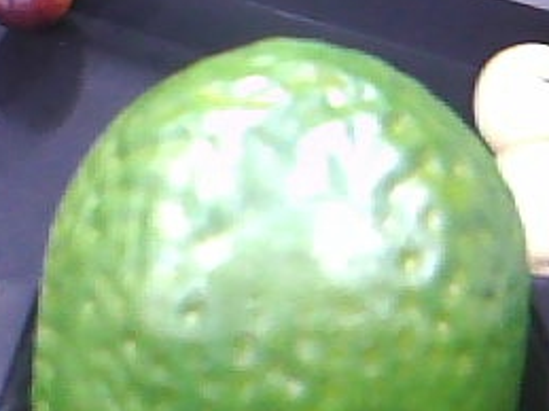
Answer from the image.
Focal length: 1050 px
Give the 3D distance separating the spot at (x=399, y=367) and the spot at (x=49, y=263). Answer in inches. 1.7in
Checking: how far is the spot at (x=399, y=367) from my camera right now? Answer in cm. 10.9cm
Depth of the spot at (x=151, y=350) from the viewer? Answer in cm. 11.0cm
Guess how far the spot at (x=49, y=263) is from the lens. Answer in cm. 12.6cm
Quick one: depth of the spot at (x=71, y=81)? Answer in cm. 75.1cm
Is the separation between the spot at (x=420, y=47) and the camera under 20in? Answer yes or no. No
